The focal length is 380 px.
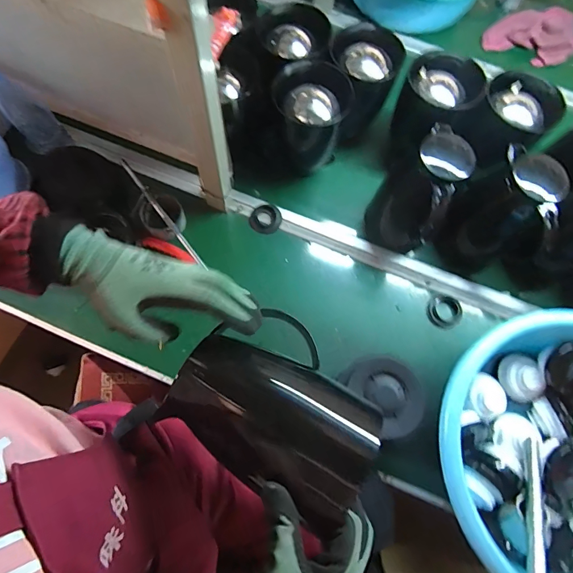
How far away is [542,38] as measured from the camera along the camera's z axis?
897 mm

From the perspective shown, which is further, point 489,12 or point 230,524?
point 489,12

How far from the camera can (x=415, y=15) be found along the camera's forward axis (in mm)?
870

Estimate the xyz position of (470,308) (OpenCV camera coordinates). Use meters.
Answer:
(0.332, 0.039, 0.705)

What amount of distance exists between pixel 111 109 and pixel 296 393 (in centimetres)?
59.3

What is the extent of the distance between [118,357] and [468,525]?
0.569m

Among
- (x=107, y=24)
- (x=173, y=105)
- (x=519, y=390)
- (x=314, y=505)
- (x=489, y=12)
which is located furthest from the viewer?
(x=489, y=12)

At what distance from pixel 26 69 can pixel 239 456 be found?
72.1 centimetres

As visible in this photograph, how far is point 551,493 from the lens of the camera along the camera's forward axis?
568mm

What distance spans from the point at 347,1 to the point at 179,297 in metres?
0.911

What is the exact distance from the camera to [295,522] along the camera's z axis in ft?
1.046

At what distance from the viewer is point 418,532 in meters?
0.687

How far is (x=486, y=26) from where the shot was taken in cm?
95.4

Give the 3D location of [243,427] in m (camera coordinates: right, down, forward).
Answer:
(-0.043, 0.140, 0.385)

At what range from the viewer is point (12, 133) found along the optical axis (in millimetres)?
732

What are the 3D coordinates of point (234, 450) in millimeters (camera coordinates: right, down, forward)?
(-52, 162, 383)

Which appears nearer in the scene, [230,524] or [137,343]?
[230,524]

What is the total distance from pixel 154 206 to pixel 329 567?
1.906 feet

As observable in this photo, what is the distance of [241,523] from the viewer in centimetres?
51.1

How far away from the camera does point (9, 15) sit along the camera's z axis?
0.536 meters

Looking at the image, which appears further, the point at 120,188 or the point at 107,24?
the point at 120,188

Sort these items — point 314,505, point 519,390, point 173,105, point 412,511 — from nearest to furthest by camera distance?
1. point 314,505
2. point 173,105
3. point 519,390
4. point 412,511

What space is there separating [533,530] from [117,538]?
503 millimetres
